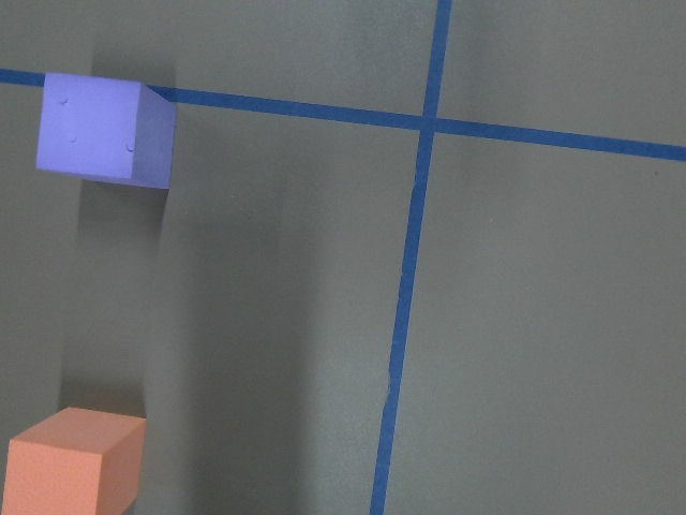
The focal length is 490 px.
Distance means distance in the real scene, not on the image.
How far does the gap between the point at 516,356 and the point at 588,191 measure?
12.9 cm

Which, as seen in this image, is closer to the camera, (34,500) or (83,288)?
(34,500)

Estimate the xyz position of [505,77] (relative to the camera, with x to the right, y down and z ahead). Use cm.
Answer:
(11.6, -12.7, 35.2)

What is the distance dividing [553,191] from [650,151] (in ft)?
0.24

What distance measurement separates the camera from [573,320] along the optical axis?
35.6 centimetres

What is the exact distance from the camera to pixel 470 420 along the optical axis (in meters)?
0.36

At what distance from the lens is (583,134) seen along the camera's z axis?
351 millimetres

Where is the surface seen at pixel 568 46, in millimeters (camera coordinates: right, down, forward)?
(160, -148, 350)

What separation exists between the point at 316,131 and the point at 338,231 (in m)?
0.07

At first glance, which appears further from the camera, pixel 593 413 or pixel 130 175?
pixel 593 413

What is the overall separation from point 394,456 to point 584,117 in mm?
280

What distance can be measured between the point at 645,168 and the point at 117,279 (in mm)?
391

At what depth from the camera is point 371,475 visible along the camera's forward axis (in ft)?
1.19

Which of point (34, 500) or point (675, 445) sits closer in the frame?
point (34, 500)

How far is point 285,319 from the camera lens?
362mm

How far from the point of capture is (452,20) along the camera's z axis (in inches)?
13.88

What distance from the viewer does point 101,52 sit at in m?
0.36

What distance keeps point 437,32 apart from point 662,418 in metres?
0.32

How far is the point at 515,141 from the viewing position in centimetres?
35.4

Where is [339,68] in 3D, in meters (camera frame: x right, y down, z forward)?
(-0.003, -0.135, 0.356)

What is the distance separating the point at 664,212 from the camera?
0.35 m
